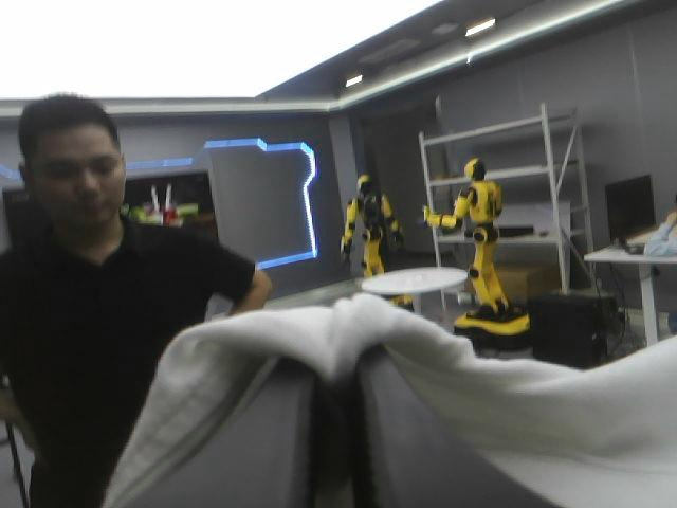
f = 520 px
distance camera to pixel (260, 401) ... 8 cm.
depth diff pixel (297, 130) - pixel (380, 346) ... 540 cm.
camera range to pixel (67, 445) ... 99 cm.
farther target (pixel (104, 392), pixel (432, 430)) ... Pixel (104, 392).
straight-line distance pixel (297, 130) to pixel (260, 401) ... 554 cm.
pixel (183, 124) distance from lens ... 483 cm.
